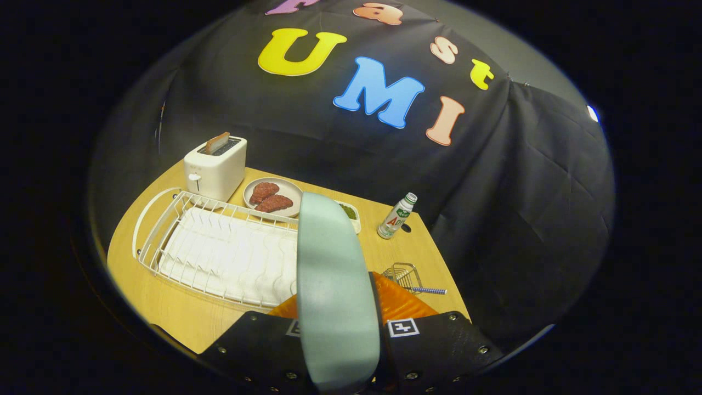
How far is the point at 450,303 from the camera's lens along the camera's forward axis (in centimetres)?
42.8

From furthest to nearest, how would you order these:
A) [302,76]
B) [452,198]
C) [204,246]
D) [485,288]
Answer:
[452,198] → [485,288] → [302,76] → [204,246]

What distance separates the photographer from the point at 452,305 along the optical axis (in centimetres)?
42.1

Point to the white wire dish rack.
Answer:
[220,252]

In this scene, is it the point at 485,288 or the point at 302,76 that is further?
the point at 485,288

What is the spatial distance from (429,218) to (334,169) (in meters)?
0.74

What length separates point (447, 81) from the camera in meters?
0.61

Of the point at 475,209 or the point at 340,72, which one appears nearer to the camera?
the point at 340,72

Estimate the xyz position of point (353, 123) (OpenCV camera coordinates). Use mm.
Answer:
(-7, -392, 684)

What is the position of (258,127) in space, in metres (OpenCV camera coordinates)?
(-0.381, -0.349, 0.575)

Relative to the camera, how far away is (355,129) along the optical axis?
70.6 centimetres

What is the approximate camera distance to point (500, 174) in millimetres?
728

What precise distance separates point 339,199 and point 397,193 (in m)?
0.40

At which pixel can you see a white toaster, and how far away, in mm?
(215, 167), 313 mm

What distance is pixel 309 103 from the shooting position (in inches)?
22.74

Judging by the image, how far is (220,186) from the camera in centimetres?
35.8

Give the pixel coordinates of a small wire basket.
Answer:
[402, 272]

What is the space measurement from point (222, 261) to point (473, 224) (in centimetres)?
109.3

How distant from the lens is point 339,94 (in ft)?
1.92

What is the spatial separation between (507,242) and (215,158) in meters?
1.18

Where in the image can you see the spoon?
[429, 291]

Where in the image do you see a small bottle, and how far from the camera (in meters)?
(396, 216), 0.546 meters

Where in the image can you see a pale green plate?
[330, 264]
